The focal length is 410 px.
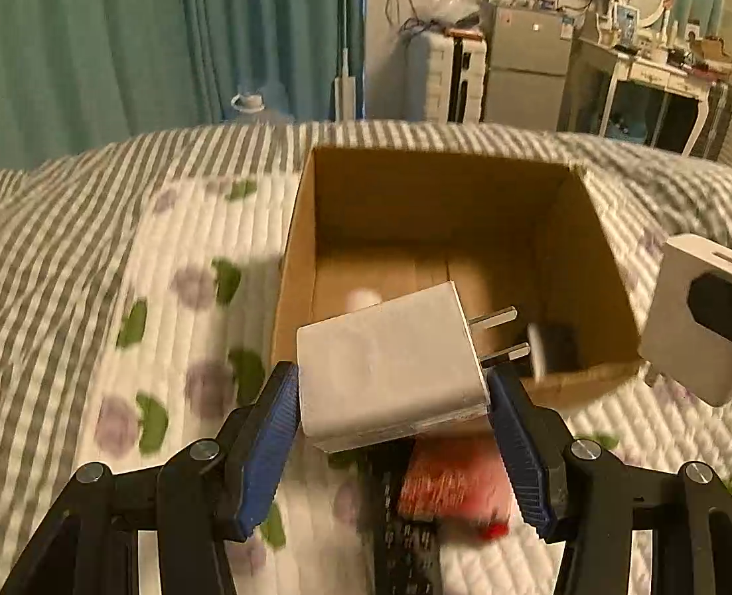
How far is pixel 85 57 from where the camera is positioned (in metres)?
0.873

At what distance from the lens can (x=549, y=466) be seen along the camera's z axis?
7.3cm

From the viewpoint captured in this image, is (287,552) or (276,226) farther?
(276,226)

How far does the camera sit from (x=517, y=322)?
1.105 feet

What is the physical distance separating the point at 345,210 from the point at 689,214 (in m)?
0.366

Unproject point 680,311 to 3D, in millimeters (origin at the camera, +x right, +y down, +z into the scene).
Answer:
(112, 7, 115)

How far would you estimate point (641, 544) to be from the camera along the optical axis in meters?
0.197

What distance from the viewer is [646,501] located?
0.061m

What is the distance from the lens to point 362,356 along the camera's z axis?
0.116 m

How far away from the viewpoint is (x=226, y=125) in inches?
20.76

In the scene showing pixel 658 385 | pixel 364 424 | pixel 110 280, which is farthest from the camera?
pixel 110 280

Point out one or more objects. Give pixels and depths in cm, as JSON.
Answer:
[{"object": "plug", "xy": [389, 371], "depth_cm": 11.1}]

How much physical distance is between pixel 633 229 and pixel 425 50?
57.87 inches

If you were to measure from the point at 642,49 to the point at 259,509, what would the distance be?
2.273 meters

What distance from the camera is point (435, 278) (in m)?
0.358

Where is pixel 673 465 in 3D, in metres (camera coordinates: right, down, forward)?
(0.228, 0.134, 0.225)

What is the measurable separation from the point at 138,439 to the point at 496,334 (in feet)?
0.943

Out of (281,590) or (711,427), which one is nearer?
(281,590)
